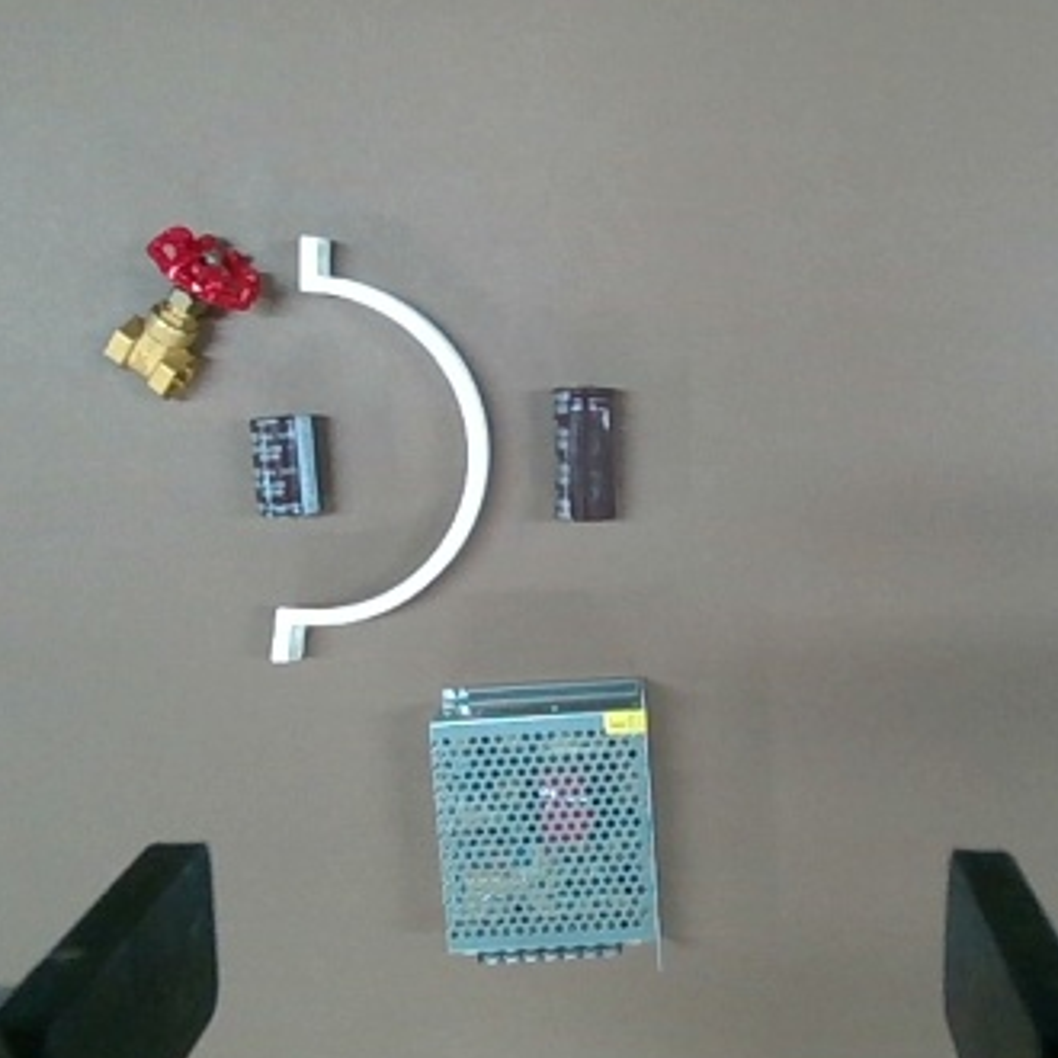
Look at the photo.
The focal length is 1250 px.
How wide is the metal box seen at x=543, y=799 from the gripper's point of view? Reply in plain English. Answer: Something like 10.0 cm.
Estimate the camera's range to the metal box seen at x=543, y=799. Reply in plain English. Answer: Estimated at 56.9 cm.
